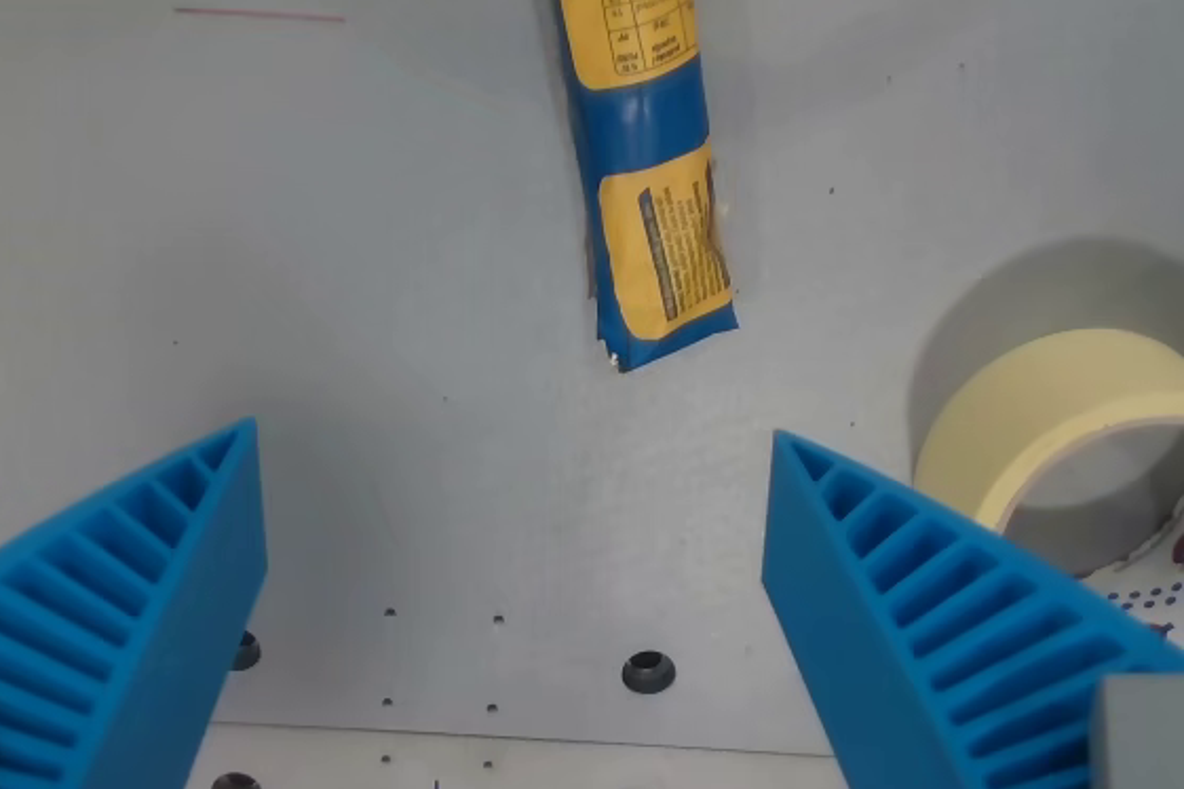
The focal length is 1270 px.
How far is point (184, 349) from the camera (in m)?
0.383
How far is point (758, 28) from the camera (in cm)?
34.3
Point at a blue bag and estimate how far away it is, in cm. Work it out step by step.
Pixel: (644, 150)
Edge pixels: (579, 157), (711, 140)
Apparent size = √((711 - 579)² + (157 - 140)²) = 133 px
Real size ≈ 3.5 cm
Depth = focal length · real size / apparent size = 1270 · 3.5 / 133 = 33.4 cm
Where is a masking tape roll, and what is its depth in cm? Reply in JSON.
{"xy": [1056, 437], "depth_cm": 34.1}
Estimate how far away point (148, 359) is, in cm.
38.4
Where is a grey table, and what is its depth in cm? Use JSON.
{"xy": [256, 258], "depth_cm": 37.1}
